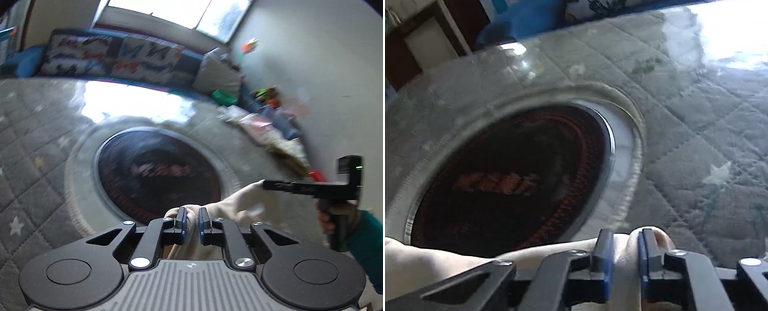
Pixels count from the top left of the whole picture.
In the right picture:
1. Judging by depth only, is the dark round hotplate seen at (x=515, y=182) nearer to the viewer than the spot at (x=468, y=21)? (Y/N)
Y
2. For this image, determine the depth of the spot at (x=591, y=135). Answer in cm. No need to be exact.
31 cm
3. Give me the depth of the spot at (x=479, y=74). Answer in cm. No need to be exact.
58 cm
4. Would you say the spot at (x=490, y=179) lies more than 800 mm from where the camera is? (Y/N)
N
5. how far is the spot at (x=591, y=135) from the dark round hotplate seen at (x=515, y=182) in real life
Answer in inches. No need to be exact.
3 in
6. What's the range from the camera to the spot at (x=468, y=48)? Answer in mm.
2832 mm
